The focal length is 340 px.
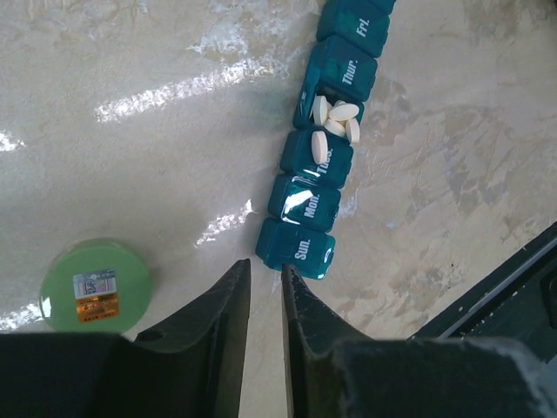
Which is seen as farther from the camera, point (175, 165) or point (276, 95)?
point (276, 95)

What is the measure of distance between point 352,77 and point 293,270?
13.6 centimetres

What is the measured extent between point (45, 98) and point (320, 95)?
0.482 feet

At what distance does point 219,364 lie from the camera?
0.069 meters

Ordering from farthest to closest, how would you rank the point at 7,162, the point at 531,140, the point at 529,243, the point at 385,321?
the point at 529,243 > the point at 531,140 > the point at 385,321 > the point at 7,162

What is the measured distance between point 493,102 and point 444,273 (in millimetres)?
163

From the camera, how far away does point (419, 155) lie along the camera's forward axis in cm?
27.5

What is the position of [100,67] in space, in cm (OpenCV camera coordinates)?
(-9.1, -7.2, 16.7)

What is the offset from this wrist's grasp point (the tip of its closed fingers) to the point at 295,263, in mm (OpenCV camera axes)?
(15, 6, 54)

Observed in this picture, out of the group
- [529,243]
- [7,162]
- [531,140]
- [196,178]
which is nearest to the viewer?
[7,162]

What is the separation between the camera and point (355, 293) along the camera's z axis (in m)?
0.265

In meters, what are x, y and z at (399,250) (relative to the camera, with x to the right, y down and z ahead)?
(0.096, 0.032, 0.280)

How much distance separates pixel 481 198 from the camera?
1.050 ft

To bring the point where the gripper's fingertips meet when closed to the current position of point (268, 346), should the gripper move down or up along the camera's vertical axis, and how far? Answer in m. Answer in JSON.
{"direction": "down", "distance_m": 0.069}

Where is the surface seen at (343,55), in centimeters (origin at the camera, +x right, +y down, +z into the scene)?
(3.6, -9.4, 20.2)

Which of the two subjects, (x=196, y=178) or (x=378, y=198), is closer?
(x=196, y=178)

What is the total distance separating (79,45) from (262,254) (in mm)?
144

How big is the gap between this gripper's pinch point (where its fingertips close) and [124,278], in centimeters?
7.6

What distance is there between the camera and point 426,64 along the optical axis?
26.4cm

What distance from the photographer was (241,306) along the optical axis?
10.6 cm

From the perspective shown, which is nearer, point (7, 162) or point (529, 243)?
point (7, 162)

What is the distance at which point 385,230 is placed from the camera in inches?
10.62

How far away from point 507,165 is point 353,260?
0.658ft

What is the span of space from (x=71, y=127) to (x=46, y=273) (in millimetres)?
74

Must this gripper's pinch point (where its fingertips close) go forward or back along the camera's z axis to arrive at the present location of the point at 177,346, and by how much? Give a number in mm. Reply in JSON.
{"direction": "back", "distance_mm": 86}

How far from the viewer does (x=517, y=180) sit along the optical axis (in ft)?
1.124

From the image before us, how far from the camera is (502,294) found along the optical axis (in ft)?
1.184
